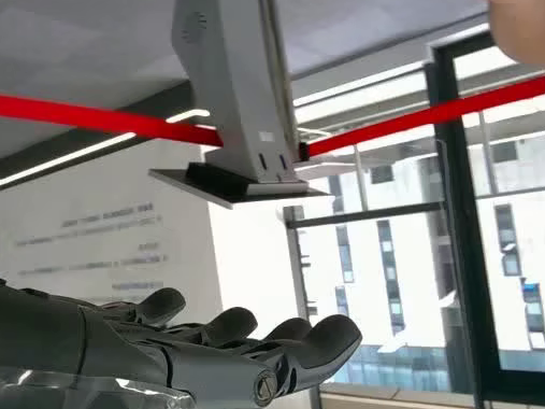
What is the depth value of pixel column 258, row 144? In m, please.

1.28

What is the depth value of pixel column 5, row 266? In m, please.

4.71

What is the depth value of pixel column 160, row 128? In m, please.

1.14

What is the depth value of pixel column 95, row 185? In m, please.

3.90

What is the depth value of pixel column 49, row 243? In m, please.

4.27

